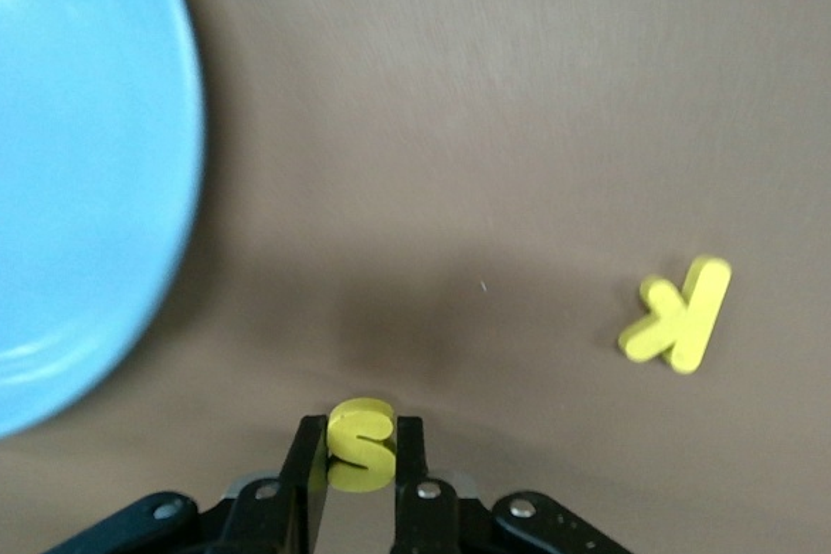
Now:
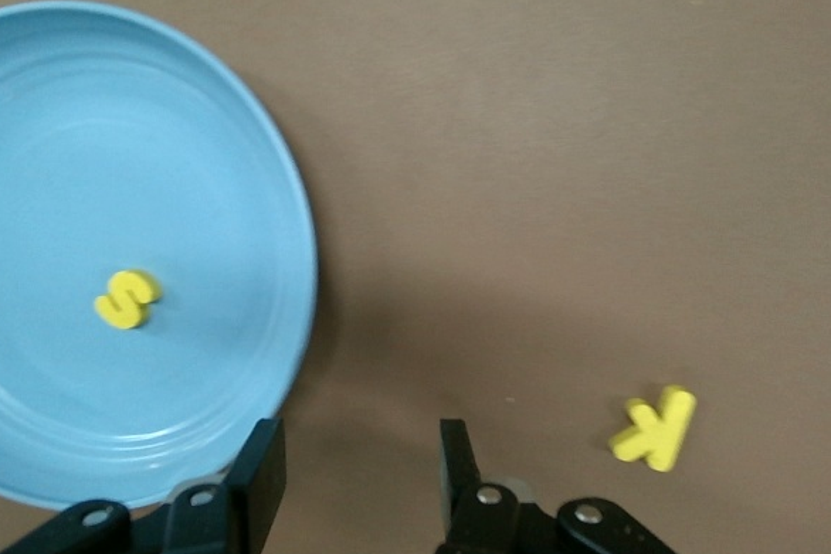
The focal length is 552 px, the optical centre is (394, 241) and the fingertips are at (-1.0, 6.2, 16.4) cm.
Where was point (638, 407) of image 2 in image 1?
[656, 287]
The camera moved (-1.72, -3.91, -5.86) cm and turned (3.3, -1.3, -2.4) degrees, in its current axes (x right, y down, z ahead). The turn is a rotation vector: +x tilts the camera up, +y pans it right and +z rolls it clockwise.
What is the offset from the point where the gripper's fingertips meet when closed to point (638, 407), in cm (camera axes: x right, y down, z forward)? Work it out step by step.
Same point in image 1: (656, 287)
Lens distortion: small
With the camera's turn undone = (656, 287) rotated by (-3.3, 1.3, 2.4) degrees = (671, 331)
Parallax in y = 331 − 407 = -76 px
Pixels from centre = 331 − 241 = 90 px
Depth = (focal length × move down − pixels from centre × move ahead) / parallax = (552 × (-3.91) − 90 × (-5.86)) / (-76) = (-2158.32 − (-527.4)) / (-76) = -1630.92 / (-76) = 21.5 cm
Right of the camera ≈ 9.6 cm
Down from the camera ≈ 6.5 cm
Offset = (right, down, depth) − fingertips = (9.6, 6.5, 21.5) − (-1.0, 6.2, 16.4) = (10.6, 0.3, 5.1) cm
Between the fingers? no
